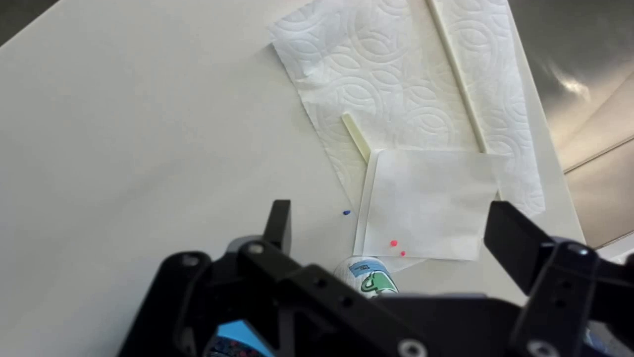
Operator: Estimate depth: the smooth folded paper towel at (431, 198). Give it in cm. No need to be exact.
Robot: 36 centimeters
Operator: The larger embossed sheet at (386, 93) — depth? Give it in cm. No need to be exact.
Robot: 31 centimeters
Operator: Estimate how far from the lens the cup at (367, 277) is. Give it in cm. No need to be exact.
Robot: 35 centimeters
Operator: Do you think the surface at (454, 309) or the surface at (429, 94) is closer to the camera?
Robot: the surface at (454, 309)
